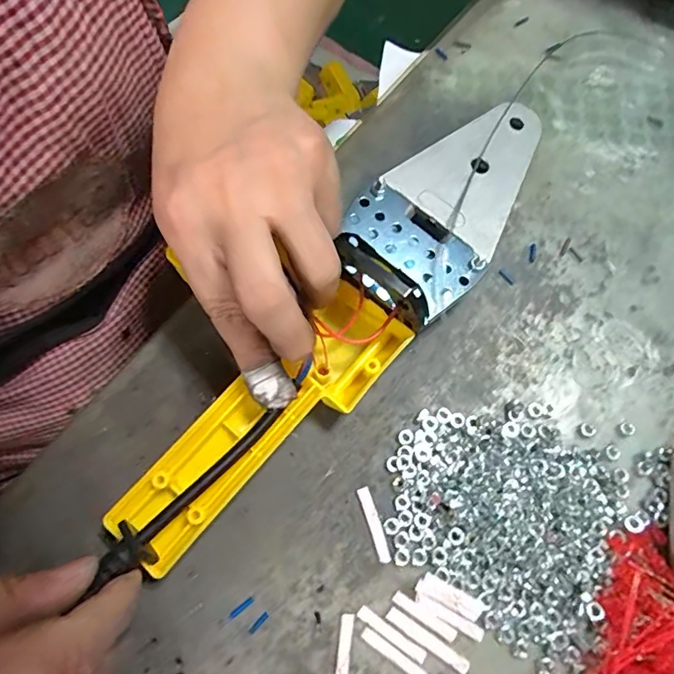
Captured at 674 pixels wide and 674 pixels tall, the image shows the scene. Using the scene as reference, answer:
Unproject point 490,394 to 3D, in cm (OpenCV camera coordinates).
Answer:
(7.6, 2.8, 23.9)

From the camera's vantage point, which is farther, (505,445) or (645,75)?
(645,75)

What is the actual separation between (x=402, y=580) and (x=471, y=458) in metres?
0.061

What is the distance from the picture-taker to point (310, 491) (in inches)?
8.76

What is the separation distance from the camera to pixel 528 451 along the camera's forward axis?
0.223 metres

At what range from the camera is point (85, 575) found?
17.6 cm

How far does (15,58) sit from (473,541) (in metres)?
0.264

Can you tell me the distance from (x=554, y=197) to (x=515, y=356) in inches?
3.85

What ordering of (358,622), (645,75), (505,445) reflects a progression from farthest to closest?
(645,75)
(505,445)
(358,622)

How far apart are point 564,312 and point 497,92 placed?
14.7 cm

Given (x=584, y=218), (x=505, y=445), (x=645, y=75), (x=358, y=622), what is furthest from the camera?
(x=645, y=75)

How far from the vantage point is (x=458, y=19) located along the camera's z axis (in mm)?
316

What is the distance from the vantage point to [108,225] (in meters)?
0.274

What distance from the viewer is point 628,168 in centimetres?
28.4

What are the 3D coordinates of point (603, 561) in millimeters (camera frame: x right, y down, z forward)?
(115, 97, 210)

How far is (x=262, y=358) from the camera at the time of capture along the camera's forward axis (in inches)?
7.94

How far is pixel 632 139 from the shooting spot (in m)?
0.289

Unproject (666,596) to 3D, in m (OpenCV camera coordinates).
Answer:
(0.136, 0.107, 0.201)

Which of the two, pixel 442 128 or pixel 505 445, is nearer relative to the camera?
pixel 505 445

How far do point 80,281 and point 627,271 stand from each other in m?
0.308

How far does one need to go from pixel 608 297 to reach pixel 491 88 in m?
0.147

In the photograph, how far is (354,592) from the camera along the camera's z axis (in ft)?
0.687

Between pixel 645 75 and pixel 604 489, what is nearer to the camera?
pixel 604 489
